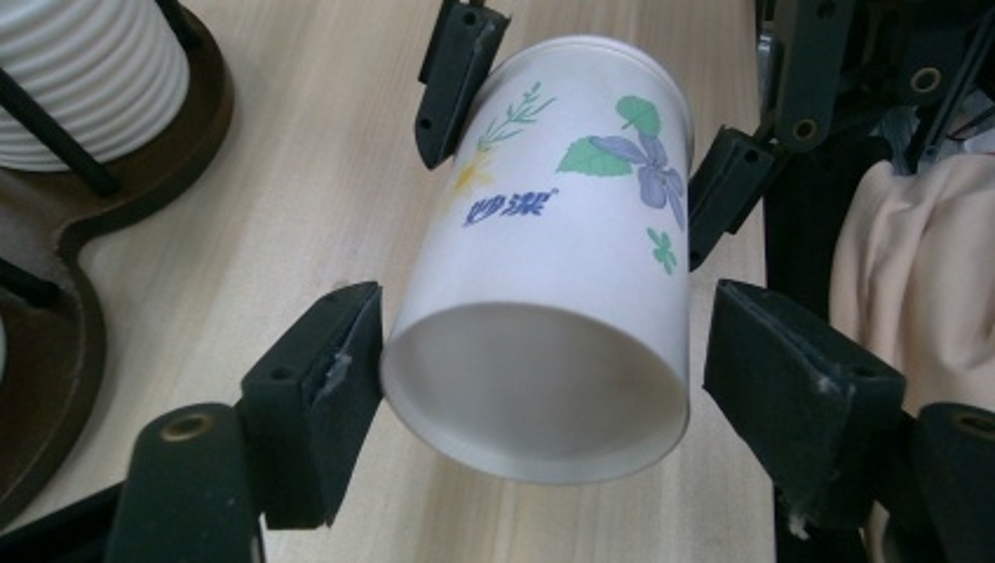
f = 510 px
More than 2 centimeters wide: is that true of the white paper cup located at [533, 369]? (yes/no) Yes.
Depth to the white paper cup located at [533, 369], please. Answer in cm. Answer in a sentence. The white paper cup located at [533, 369] sits about 8.6 centimeters away.
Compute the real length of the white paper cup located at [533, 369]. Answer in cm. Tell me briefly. Approximately 10.0 centimeters.
